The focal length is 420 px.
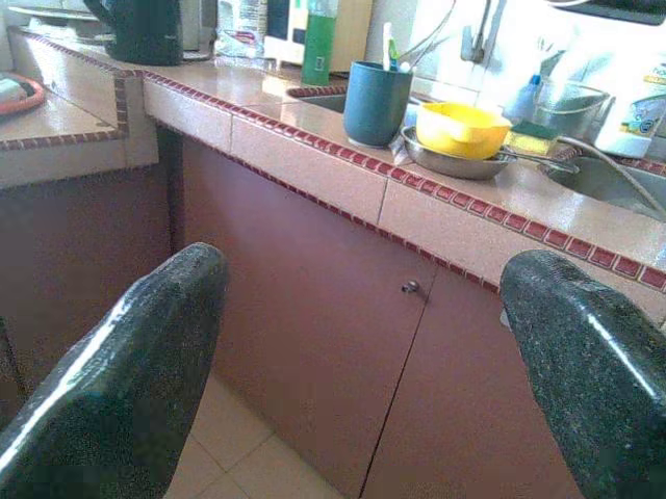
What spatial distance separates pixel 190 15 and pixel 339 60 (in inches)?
15.94

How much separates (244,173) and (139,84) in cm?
25.3

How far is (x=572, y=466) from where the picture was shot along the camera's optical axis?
2.86 inches

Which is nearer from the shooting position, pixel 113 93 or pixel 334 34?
pixel 113 93

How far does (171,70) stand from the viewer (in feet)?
2.623

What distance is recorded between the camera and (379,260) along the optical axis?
58.1cm

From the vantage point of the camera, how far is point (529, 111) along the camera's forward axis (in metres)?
0.806

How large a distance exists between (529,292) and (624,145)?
78.2 centimetres

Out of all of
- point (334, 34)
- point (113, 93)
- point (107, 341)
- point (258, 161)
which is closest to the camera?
point (107, 341)

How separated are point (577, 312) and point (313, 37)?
890 mm

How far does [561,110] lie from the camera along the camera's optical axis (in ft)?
2.383

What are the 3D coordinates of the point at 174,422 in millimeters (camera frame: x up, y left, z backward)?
(-31, 27, -71)

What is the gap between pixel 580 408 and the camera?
70 mm

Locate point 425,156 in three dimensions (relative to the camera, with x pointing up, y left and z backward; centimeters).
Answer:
(9.9, -10.3, -47.5)

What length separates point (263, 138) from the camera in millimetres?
579

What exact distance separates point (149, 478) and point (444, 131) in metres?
0.447

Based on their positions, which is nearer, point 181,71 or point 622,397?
point 622,397

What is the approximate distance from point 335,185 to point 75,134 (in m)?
0.497

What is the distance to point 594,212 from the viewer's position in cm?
43.8

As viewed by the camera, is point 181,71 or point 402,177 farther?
point 181,71

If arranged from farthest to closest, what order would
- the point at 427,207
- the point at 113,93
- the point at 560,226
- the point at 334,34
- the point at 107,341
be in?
the point at 334,34 > the point at 113,93 > the point at 427,207 > the point at 560,226 > the point at 107,341

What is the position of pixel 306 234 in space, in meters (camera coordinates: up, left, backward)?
(0.015, 0.044, -0.663)

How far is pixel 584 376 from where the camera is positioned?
0.069m
